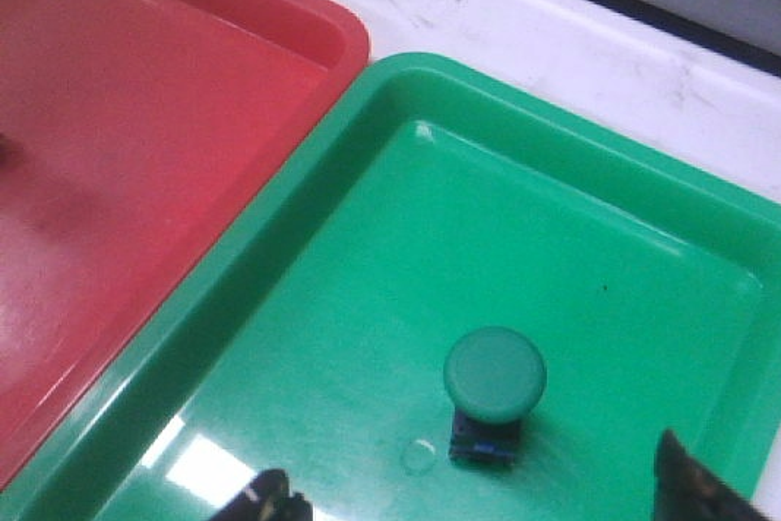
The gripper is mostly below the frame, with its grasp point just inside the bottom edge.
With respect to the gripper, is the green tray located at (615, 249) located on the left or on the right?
Right.

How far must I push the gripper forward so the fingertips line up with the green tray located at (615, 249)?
26.9 centimetres.

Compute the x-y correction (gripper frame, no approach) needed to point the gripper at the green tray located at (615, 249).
7.4 centimetres right, 2.7 centimetres down.

